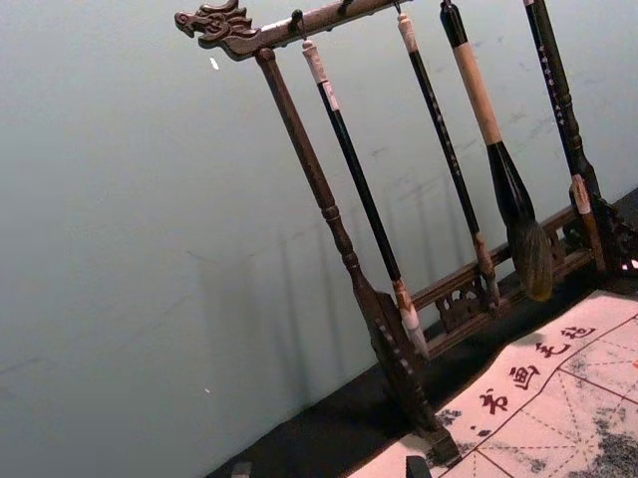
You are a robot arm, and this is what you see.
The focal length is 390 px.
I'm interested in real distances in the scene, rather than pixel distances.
distance the point at x=385, y=223 and the point at x=136, y=121
9.4 inches
What distance is the point at x=446, y=455 from the camera at?
About 8.8 inches.
Give me the range from the camera to the point at x=618, y=373.
About 8.4 inches.
how far away is the point at x=377, y=34 from the camera in this shot
14.1 inches from the camera.
If I'm looking through this camera, how far away is the point at x=385, y=223?
Approximately 15.4 inches.
How far does the point at x=408, y=94 lie from the point of view of this shot?
Approximately 15.0 inches.
